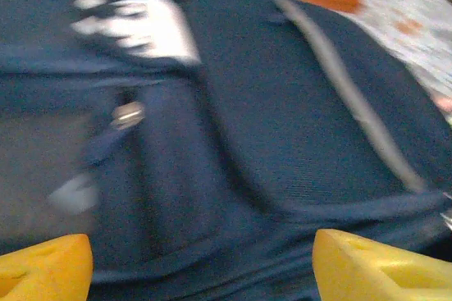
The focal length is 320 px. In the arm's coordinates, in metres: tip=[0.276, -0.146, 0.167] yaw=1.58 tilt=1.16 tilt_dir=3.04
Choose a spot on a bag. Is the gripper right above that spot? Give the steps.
Bag: pixel (218, 145)
Going straight down, the gripper lands at: (168, 299)
Offset right in the picture ≈ 0.026 m
Offset up in the picture ≈ 0.084 m
Picture right, in the arm's axes = (cos(yaw), sin(yaw)) = (cos(1.58), sin(1.58)) = (-0.009, 1.000)
Picture up, in the arm's axes = (-sin(yaw), cos(yaw)) = (-1.000, -0.009)
Move = offset right × picture right + offset up × picture up = 0.026 × (-0.009, 1.000) + 0.084 × (-1.000, -0.009) = (-0.084, 0.025) m
New position = tip + move = (0.276, -0.146) + (-0.084, 0.025) = (0.192, -0.121) m
Distance to move = √((-0.084)² + 0.025²) = 0.088 m
Lined up (within 0.02 m)? 0.088 ≥ 0.02, so no
